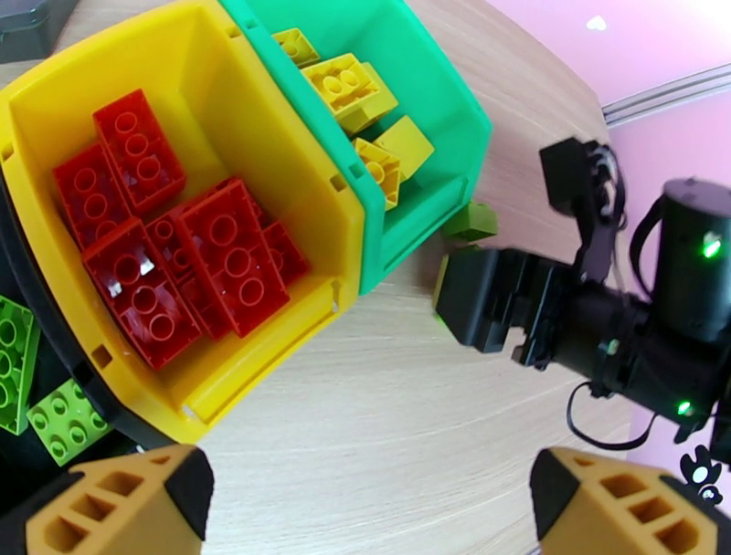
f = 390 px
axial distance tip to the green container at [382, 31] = 21.1 centimetres
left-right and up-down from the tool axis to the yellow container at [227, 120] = Left by 7.4 centimetres; up by 7.9 centimetres
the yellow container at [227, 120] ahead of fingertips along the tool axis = 13.6 centimetres
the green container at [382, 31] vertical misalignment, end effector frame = Up by 13.6 centimetres
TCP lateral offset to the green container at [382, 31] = Right by 0.8 centimetres
